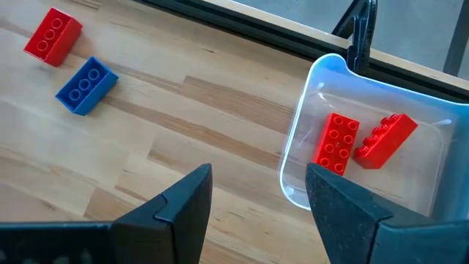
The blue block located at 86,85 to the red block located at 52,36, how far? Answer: About 3.2 in, straight-line.
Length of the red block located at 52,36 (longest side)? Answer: Roughly 2.6 in.
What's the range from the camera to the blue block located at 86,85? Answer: Depth: 11.2 in.
